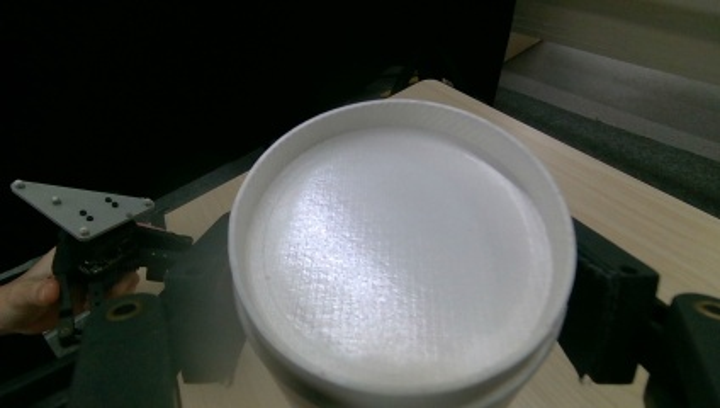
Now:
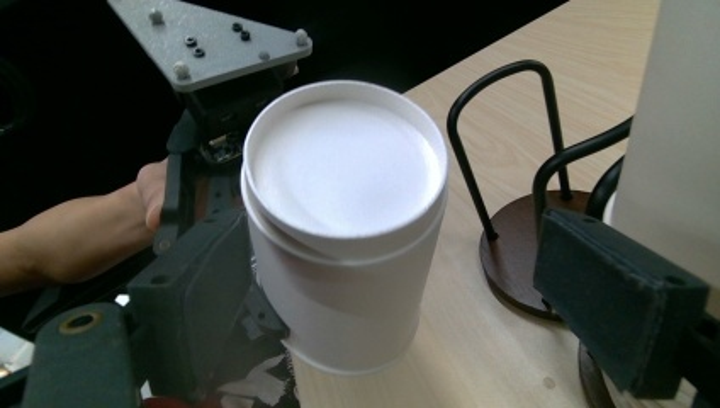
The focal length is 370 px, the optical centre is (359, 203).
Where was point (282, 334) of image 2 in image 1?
moved
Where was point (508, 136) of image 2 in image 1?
hidden
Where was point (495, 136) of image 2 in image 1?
hidden
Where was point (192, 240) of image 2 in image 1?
on the gripper
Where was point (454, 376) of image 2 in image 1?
out of view
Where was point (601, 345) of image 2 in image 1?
on the gripper
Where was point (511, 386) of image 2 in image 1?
out of view
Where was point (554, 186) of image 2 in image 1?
hidden
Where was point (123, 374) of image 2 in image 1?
on the gripper
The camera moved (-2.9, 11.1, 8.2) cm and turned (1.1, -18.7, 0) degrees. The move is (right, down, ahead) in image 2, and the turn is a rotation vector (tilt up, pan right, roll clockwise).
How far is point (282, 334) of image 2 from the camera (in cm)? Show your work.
In image 1: it moved, so can't triangulate
Estimated depth ≈ 15.4 cm
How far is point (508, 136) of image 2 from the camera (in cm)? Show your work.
In image 1: hidden, so can't triangulate
Estimated depth ≈ 37.3 cm
